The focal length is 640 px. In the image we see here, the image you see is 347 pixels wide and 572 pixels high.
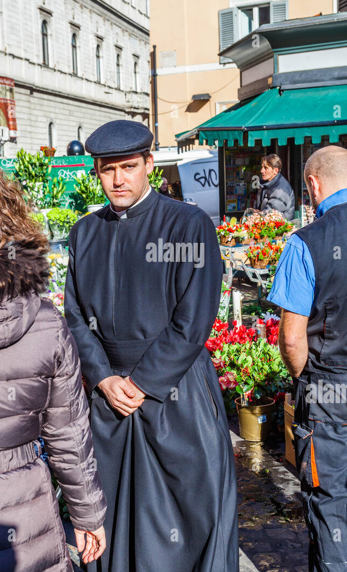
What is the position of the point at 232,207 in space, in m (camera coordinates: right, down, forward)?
(1.10, -1.45, 11.86)

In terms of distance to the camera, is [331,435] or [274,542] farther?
[274,542]

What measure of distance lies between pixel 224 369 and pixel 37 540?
3.27m

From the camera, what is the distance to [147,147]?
2631mm

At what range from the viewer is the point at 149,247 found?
2.66 metres

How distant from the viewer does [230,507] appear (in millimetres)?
2566

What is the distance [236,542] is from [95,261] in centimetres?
130

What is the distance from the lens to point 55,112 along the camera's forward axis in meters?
32.8

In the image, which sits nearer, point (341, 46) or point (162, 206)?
point (162, 206)

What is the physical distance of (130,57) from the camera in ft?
144

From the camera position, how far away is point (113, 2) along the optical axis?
40.3 m

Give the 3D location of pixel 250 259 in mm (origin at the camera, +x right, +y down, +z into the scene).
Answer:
(872, -300, 7202)

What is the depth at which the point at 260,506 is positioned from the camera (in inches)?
157

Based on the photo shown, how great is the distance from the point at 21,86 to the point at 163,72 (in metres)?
11.8

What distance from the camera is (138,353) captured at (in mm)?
2597

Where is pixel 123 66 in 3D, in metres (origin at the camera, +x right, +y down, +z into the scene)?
(-3.32, -14.65, 42.56)

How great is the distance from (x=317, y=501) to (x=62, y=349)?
130cm

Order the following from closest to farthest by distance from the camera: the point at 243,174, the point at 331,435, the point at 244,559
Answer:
the point at 331,435, the point at 244,559, the point at 243,174

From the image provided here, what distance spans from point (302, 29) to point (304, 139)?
171 cm

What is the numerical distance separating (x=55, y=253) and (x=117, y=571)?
4.89 metres

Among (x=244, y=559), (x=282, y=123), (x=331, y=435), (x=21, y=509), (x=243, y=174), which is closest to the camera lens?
(x=21, y=509)

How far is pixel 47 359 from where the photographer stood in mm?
1811

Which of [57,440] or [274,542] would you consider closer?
[57,440]
